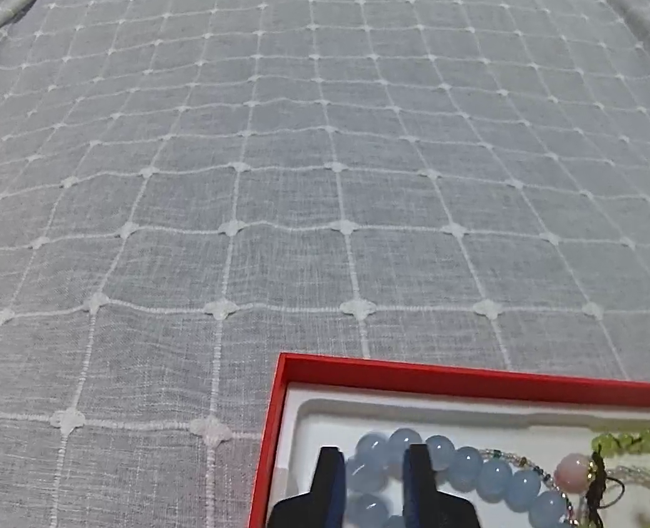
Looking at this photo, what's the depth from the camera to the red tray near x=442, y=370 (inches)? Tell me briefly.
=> Somewhere near 5.7 in.
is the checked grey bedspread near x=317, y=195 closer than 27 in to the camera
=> Yes
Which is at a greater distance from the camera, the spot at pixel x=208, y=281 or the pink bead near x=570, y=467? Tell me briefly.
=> Looks like the spot at pixel x=208, y=281.
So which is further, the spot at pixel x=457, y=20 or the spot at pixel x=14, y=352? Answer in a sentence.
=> I think the spot at pixel x=457, y=20.
